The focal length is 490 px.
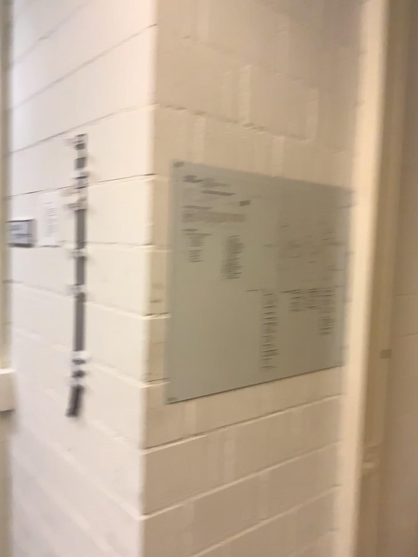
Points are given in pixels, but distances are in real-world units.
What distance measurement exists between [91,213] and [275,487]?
862 millimetres

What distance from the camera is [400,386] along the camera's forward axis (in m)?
1.72

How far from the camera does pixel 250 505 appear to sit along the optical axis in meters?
1.25

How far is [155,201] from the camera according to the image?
3.63ft

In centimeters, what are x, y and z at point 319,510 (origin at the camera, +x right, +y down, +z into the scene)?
(32, 68, 144)

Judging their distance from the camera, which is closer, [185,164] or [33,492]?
[185,164]

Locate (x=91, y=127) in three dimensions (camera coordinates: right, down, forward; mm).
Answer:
(-305, -390, 1270)

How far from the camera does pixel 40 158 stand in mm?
1640

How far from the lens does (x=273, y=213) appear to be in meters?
1.21

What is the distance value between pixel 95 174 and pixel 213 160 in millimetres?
302

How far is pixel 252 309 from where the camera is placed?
1.19 m

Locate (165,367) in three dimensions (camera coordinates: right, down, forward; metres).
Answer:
(-0.10, 0.19, 1.06)

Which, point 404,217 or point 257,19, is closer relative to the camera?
point 257,19

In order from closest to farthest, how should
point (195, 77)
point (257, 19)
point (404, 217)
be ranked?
point (195, 77) → point (257, 19) → point (404, 217)

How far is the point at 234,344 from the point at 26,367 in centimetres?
97

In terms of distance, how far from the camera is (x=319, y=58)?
1268 millimetres

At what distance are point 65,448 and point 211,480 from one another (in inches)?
22.8

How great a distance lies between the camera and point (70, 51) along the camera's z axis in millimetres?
1416

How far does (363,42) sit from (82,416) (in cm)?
131

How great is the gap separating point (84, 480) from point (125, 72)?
1110 mm

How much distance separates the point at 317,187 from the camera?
1301 mm

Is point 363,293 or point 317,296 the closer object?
point 317,296

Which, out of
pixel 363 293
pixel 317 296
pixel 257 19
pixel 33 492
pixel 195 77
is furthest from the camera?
pixel 33 492
